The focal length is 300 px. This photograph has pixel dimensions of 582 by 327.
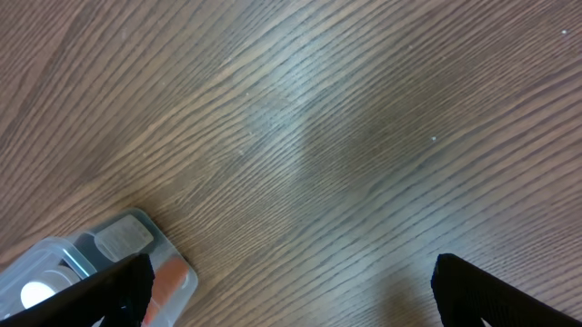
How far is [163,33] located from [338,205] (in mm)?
225

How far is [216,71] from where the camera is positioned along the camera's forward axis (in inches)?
10.42

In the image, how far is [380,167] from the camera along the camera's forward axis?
0.263m

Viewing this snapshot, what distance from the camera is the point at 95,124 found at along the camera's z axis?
0.976 ft

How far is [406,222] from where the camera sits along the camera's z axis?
10.69 inches

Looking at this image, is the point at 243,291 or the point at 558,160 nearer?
the point at 558,160

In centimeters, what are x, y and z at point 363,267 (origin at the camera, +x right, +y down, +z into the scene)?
(7.4, 10.4, 28.9)

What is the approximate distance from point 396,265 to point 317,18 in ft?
0.774

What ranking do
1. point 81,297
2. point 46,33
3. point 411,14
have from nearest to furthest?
point 81,297 → point 411,14 → point 46,33

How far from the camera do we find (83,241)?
0.235m

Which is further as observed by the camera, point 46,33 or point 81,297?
point 46,33

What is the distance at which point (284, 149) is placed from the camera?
10.72 inches

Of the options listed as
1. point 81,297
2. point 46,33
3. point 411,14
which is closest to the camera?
point 81,297

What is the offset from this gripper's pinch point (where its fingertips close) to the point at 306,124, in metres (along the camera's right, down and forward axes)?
(0.016, -0.068, 0.169)

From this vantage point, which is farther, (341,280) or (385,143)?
(341,280)

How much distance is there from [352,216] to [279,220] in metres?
0.070

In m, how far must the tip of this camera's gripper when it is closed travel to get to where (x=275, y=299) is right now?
0.247

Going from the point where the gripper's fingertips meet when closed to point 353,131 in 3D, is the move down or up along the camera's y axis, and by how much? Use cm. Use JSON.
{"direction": "up", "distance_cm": 6.2}

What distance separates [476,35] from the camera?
22.6cm

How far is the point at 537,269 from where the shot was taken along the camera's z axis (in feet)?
0.861

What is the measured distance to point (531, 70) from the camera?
0.741 ft

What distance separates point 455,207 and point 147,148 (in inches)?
11.65

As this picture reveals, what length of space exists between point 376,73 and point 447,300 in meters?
0.197

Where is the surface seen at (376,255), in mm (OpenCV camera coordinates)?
(85, 90, 284)

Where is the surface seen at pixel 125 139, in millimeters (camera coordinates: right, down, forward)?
(-165, -23, 296)

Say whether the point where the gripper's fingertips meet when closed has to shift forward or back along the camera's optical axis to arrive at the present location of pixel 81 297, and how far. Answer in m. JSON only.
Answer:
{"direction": "back", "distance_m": 0.029}

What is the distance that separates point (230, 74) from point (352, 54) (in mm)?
107
